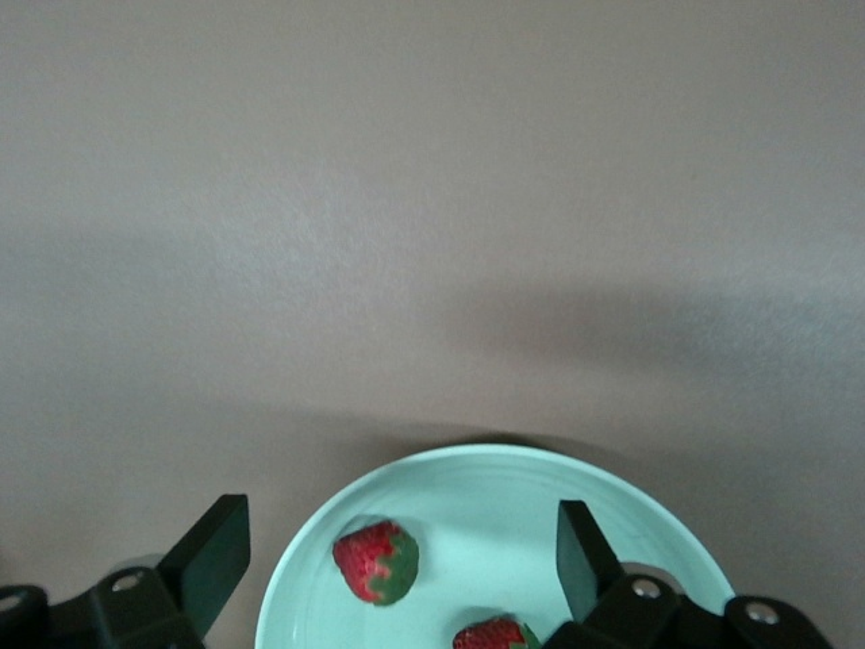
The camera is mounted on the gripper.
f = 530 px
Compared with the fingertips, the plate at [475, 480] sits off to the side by 0.03 m to the right.
